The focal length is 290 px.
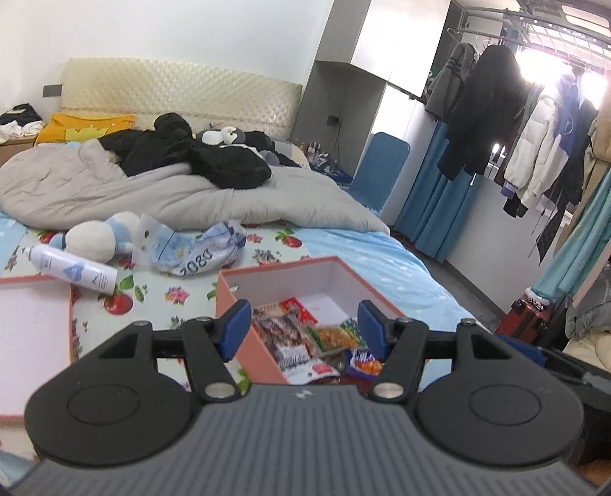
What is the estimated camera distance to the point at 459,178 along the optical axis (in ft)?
7.008

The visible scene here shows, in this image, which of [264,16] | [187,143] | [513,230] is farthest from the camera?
[513,230]

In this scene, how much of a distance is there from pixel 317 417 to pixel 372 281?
841 mm

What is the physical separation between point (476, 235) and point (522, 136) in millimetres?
1383

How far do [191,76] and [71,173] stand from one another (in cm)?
123.5

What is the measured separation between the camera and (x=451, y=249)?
2.387 metres

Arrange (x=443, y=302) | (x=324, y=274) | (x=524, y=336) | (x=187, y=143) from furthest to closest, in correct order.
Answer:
(x=524, y=336) > (x=187, y=143) > (x=443, y=302) > (x=324, y=274)

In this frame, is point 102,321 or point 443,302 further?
point 443,302

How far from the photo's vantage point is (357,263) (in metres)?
0.934

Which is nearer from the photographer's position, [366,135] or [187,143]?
[187,143]

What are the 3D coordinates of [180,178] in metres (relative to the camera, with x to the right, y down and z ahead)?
(-0.423, -0.205, 0.895)

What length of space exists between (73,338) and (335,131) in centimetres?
233.3

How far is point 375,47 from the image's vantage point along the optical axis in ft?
5.258

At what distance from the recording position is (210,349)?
0.078 m

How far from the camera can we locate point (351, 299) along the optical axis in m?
0.672

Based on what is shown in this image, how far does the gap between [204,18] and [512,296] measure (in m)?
3.175

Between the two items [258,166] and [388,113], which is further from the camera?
[388,113]

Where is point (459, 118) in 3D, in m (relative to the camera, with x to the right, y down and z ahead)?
(0.802, -0.625, 1.227)

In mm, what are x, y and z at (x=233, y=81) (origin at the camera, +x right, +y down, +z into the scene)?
(-519, -1140, 1795)

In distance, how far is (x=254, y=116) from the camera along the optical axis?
6.545 ft

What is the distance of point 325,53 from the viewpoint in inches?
71.89

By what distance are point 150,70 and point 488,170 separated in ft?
8.663

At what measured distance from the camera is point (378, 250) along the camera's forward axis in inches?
41.80
